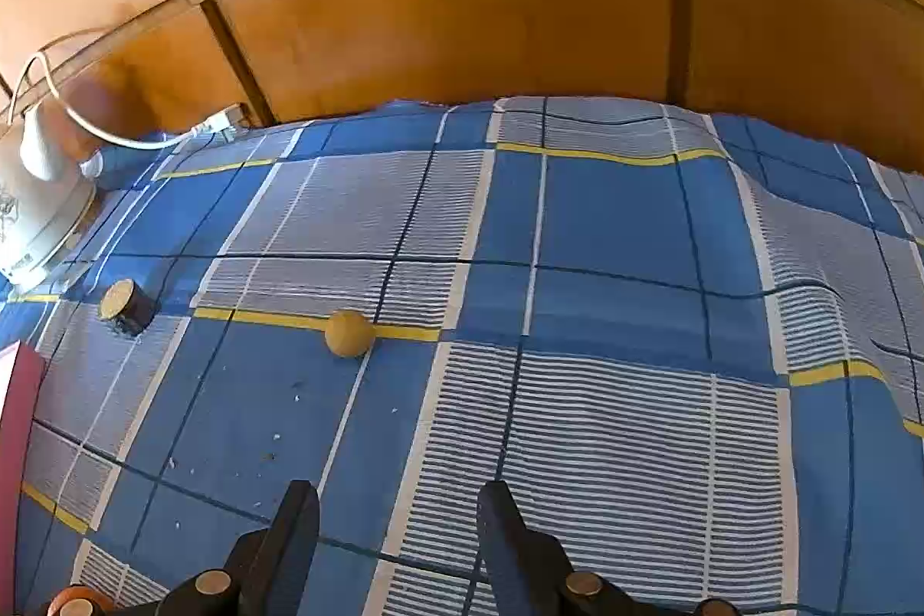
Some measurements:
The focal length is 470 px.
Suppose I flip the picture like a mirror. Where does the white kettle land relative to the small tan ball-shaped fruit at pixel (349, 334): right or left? Right
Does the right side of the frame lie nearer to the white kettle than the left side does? No
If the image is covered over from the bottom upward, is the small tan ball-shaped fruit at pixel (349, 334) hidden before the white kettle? Yes
